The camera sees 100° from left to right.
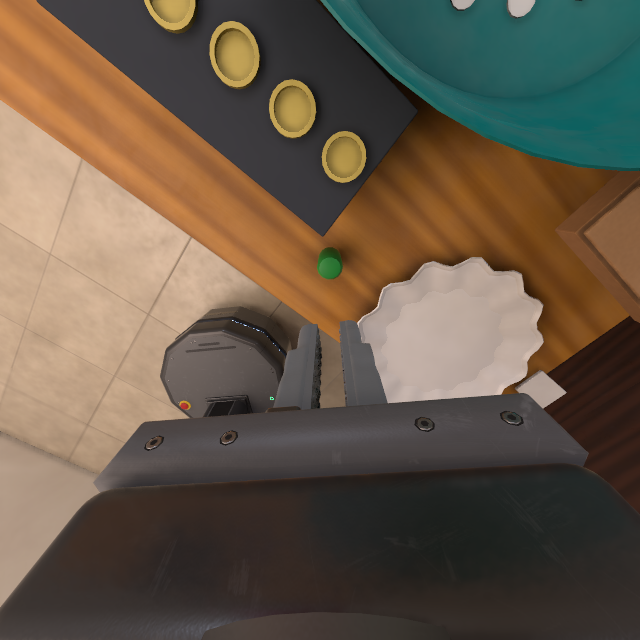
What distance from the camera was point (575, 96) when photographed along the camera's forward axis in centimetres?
26.2

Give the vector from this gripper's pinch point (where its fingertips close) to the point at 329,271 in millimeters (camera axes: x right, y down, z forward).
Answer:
(5, -69, 158)

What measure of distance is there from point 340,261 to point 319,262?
0.025 m

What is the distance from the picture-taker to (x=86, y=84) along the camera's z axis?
0.298 metres

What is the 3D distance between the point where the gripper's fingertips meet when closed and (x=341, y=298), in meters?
0.236

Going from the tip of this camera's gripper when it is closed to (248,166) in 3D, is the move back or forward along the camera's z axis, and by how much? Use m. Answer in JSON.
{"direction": "forward", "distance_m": 0.097}

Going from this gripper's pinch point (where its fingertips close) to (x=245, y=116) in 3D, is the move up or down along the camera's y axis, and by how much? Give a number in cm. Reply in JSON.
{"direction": "up", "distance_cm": 19.7}

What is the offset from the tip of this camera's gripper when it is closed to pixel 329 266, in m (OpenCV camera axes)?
(0.005, -0.074, 0.155)

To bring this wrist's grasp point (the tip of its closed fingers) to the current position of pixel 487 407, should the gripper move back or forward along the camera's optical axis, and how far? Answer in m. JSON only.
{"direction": "back", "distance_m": 0.095}

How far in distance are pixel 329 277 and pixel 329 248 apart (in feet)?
0.174

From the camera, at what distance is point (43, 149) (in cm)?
97.2

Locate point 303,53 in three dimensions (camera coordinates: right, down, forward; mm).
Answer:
(-14, -226, 225)

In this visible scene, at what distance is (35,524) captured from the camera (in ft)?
4.664

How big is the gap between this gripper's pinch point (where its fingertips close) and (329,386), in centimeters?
126.4

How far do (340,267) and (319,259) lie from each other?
28 mm

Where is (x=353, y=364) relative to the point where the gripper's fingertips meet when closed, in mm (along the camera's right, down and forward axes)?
(8, 9, -48)

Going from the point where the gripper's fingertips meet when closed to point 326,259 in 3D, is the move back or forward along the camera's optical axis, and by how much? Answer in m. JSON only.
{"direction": "forward", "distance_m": 0.152}

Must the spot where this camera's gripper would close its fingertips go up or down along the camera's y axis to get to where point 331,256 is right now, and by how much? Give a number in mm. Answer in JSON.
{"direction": "up", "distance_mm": 86}

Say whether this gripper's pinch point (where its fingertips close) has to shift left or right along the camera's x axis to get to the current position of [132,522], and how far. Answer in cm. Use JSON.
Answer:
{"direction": "left", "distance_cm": 4.3}

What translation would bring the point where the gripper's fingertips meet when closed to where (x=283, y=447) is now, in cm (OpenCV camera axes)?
(-1.5, 2.1, -9.8)
